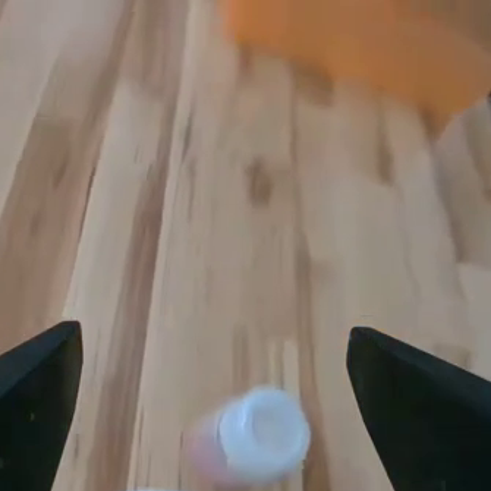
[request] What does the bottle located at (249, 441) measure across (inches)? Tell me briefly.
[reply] The bottle located at (249, 441) measures 1.3 in across.
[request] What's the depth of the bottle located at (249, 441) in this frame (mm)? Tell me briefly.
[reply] The bottle located at (249, 441) sits 179 mm from the camera.
